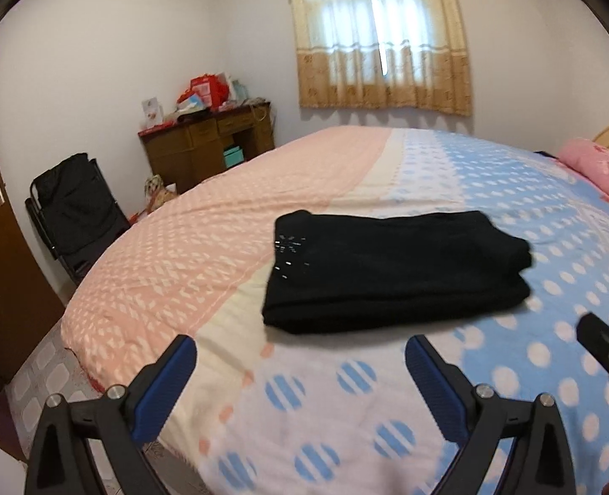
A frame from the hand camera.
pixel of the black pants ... (390, 268)
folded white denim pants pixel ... Folded white denim pants not visible.
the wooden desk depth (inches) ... 65.9
